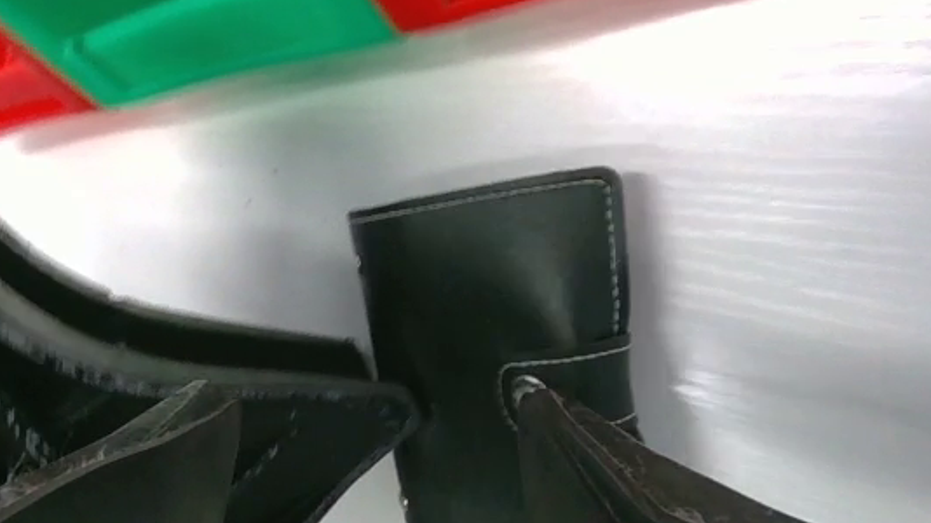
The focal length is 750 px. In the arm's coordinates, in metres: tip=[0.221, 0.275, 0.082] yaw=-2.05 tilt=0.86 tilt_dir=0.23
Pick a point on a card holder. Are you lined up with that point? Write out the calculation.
Card holder: at (497, 258)
Where the gripper would land if lowered vertically: (506, 341)
Offset right in the picture ≈ -0.004 m
Offset up in the picture ≈ 0.021 m
Picture right, in the arm's axes = (cos(yaw), sin(yaw)) = (cos(-2.05), sin(-2.05)) = (-0.461, -0.887)
Picture up, in the arm's axes = (-sin(yaw), cos(yaw)) = (0.887, -0.461)
Move = offset right × picture right + offset up × picture up = -0.004 × (-0.461, -0.887) + 0.021 × (0.887, -0.461) = (0.020, -0.006) m
Goal = tip + move = (0.221, 0.275) + (0.020, -0.006) = (0.241, 0.269) m
Length of the move = √(0.020² + (-0.006)²) = 0.021 m
Lined up (within 0.02 m)? 0.021 ≥ 0.02, so no
